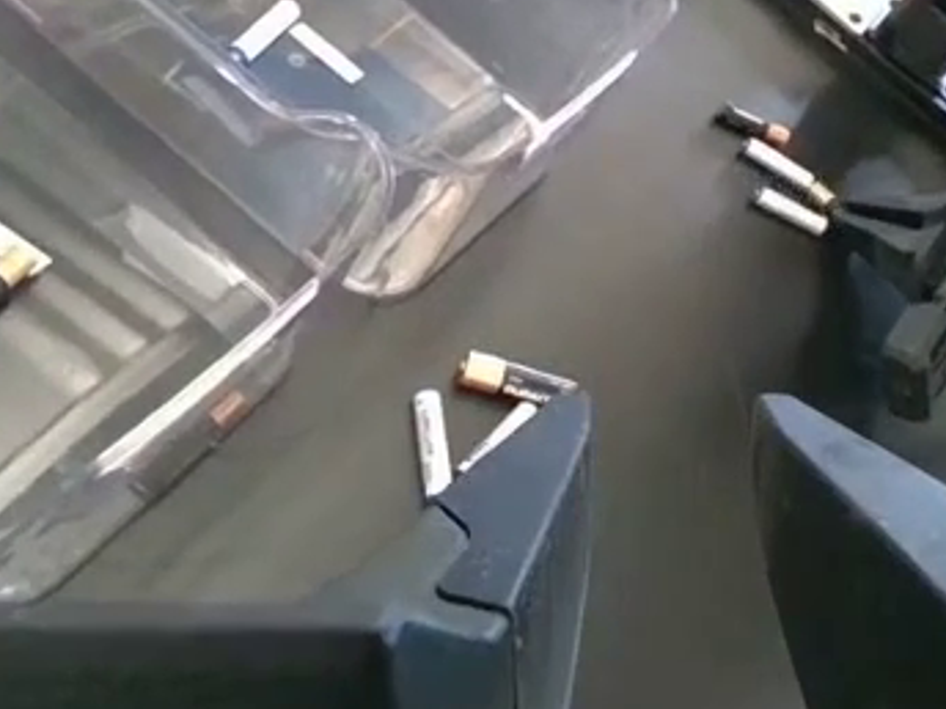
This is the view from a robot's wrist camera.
is the dark copper-tipped battery seen at (490, 375) on the gripper's right side
Return a boolean.
Answer:
false
How far in the gripper's pointing direction does the dark copper-tipped battery seen at (490, 375) lie beyond the fingertips? No need to be exact. Answer in a sentence.
Answer:
The forward offset of the dark copper-tipped battery seen at (490, 375) from the gripper's fingertips along the gripper's pointing direction is 23 cm.
